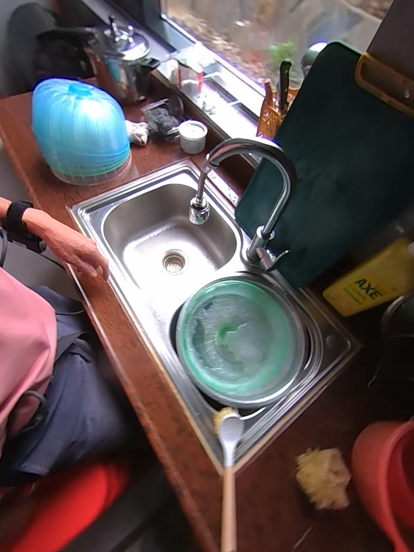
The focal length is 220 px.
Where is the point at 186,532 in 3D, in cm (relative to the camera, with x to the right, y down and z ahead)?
(-8.3, 102.6, 87.1)

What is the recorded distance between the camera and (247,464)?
41.9cm

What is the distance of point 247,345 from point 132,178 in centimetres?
61.8

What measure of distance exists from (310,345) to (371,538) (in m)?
0.337

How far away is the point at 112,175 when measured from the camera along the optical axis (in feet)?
2.214

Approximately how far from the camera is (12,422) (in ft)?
0.943

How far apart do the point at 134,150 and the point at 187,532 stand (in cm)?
146.8

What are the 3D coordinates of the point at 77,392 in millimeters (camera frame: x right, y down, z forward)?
(-262, 236, 439)

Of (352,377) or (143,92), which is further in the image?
(143,92)

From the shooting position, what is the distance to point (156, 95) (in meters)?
0.883

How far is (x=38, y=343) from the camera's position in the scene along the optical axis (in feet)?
0.960

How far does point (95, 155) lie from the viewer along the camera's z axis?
0.605 metres

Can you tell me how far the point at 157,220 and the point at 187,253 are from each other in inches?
6.65

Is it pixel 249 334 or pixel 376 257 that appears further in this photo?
pixel 249 334

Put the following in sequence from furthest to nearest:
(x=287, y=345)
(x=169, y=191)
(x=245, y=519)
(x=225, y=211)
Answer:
(x=169, y=191) > (x=225, y=211) > (x=287, y=345) > (x=245, y=519)

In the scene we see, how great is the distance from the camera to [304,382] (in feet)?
1.650

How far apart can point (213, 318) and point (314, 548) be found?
1.469 ft

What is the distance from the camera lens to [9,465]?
1.063 ft

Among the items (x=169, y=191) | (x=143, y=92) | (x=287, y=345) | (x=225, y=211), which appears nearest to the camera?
(x=287, y=345)

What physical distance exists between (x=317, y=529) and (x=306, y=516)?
26 millimetres

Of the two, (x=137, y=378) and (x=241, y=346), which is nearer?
(x=137, y=378)

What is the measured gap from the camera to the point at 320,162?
0.450 metres

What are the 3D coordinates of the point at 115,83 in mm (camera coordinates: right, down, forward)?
(-355, -745, 841)
